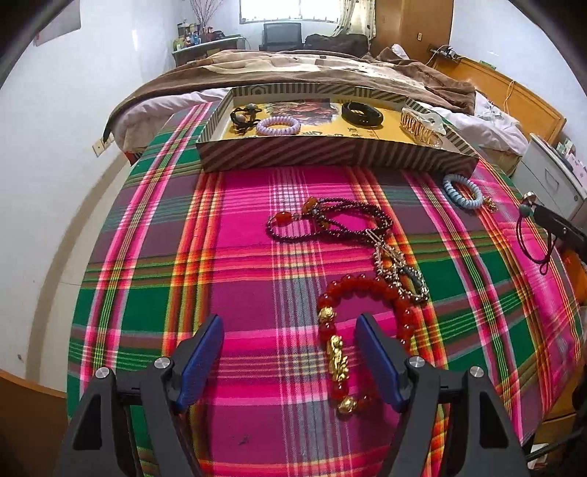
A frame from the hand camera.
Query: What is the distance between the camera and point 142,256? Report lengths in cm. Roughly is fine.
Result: 15 cm
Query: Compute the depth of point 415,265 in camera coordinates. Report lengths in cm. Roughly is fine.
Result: 14 cm
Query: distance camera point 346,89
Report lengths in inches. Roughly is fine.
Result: 12 in
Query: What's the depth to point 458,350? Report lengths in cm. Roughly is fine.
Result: 11 cm
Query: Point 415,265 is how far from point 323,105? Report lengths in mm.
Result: 307 mm
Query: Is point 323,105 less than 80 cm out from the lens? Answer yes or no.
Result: yes
